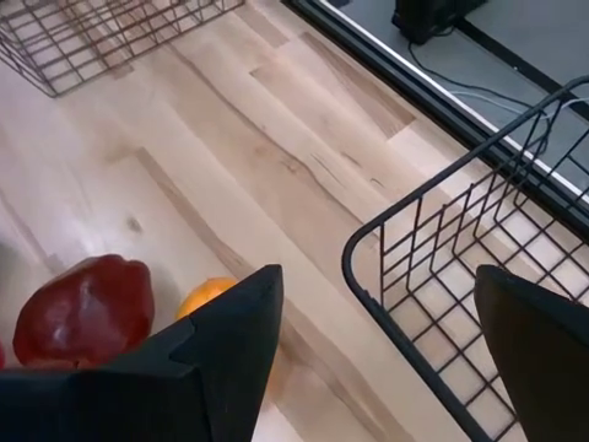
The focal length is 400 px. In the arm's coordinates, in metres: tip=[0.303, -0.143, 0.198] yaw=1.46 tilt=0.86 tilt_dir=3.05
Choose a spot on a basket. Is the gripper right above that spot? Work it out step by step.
Basket: pixel (534, 210)
Going straight down, the gripper lands at: (371, 379)
Error right in the image ≈ 0.146 m
Error up in the image ≈ 0.138 m
Image right, in the arm's axes = (cos(yaw), sin(yaw)) = (cos(1.46), sin(1.46)) = (0.111, 0.994)
Image up, in the arm's axes = (-sin(yaw), cos(yaw)) = (-0.994, 0.111)
Move = error right · image right + error up · image up = 0.146 · (0.111, 0.994) + 0.138 · (-0.994, 0.111) = (-0.121, 0.160) m
New position = tip + move = (0.303, -0.143) + (-0.121, 0.160) = (0.182, 0.017) m
Distance to move = √((-0.121)² + 0.160²) = 0.201 m
Lined up (within 0.02 m)? 0.201 ≥ 0.02, so no
